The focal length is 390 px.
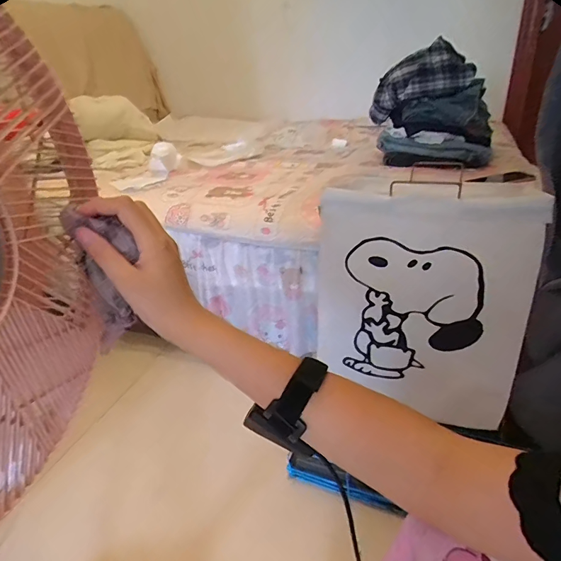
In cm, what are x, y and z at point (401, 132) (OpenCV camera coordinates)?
(34.4, -41.9, 111.4)

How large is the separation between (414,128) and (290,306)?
59.9cm

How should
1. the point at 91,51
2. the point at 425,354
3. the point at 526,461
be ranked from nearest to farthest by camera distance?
1. the point at 526,461
2. the point at 425,354
3. the point at 91,51

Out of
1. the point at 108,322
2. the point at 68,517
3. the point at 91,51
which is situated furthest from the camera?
the point at 91,51

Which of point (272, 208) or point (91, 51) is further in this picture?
point (91, 51)

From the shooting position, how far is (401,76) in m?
1.106

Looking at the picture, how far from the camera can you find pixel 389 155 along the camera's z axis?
119.8cm

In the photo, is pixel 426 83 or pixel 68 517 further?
pixel 426 83

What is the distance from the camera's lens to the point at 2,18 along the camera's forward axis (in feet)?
0.885

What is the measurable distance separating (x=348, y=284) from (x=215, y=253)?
42.7 centimetres

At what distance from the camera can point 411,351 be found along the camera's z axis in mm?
747

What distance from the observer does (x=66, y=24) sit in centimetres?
184.5

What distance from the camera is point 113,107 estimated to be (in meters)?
1.608

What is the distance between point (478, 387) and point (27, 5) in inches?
92.27

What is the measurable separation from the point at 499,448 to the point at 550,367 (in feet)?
1.577

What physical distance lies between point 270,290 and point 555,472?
2.696ft

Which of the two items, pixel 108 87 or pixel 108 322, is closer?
pixel 108 322

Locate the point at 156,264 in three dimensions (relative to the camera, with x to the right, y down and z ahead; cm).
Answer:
(-10.4, -1.3, 32.8)

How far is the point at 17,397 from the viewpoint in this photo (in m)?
0.283

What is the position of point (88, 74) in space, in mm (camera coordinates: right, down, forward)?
(-950, -1020, 1941)

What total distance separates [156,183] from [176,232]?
0.264 meters

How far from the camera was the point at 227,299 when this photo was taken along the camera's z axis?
3.594ft

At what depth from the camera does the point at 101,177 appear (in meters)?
1.348
